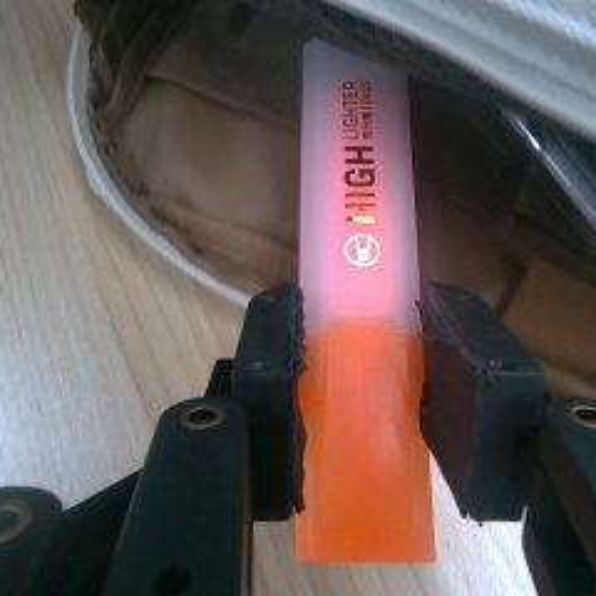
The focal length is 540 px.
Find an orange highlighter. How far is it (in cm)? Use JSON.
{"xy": [363, 522], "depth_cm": 7.5}
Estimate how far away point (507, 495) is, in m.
0.071
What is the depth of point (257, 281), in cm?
14.2
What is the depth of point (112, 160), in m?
0.151
